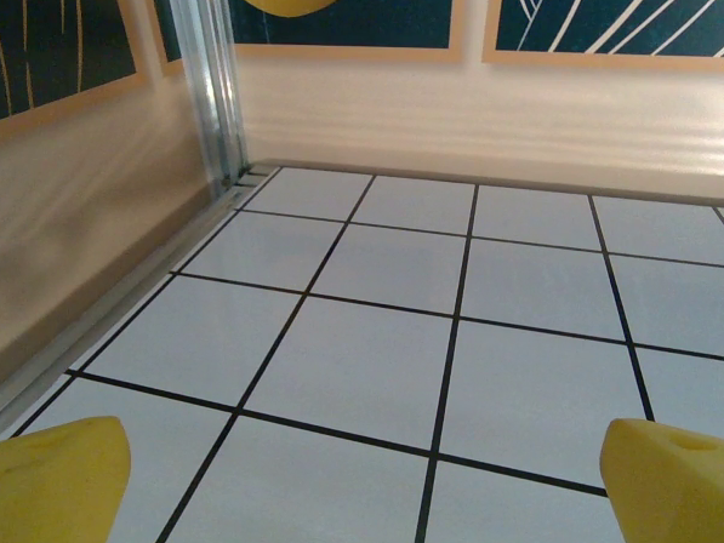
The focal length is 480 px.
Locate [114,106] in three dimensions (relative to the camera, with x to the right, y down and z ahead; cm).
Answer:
(-20.4, -13.6, 38.8)

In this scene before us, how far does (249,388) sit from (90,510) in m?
0.176

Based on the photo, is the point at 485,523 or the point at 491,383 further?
the point at 491,383

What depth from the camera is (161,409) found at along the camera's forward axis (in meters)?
0.244

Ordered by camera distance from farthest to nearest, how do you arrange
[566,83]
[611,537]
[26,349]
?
[566,83]
[26,349]
[611,537]

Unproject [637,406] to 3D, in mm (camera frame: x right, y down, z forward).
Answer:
(138, 68, 241)

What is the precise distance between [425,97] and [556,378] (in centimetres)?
30.5

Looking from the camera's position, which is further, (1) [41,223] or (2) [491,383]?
(1) [41,223]

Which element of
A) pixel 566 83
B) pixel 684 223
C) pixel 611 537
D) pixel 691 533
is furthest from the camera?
pixel 566 83

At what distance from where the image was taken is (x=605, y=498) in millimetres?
202

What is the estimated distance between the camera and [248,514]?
0.198 meters

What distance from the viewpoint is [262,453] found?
0.222 metres

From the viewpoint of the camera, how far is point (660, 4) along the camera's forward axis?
1.245 feet

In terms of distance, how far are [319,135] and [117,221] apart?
218 millimetres

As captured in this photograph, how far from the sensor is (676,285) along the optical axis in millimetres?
322

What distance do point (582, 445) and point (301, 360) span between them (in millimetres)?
148

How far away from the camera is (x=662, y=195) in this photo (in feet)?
1.440

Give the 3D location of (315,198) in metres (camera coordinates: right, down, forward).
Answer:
(-0.042, -0.068, 0.441)

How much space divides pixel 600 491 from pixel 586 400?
0.051 meters

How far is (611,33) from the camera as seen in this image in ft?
1.303

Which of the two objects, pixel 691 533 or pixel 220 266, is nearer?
pixel 691 533

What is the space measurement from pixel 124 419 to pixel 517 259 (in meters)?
0.271

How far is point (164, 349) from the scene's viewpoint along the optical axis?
0.280 metres
